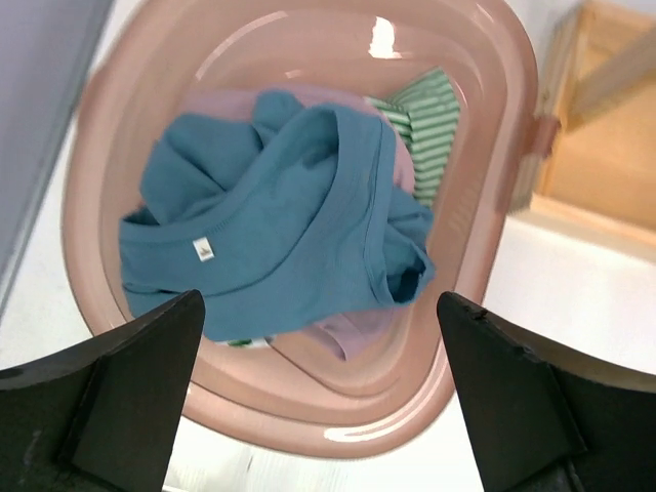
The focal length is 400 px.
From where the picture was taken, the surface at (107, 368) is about 83 millimeters away.
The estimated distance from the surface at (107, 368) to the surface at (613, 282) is 512 millimeters.
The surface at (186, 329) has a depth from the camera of 128 millimeters.
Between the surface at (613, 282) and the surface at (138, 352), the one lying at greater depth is the surface at (613, 282).
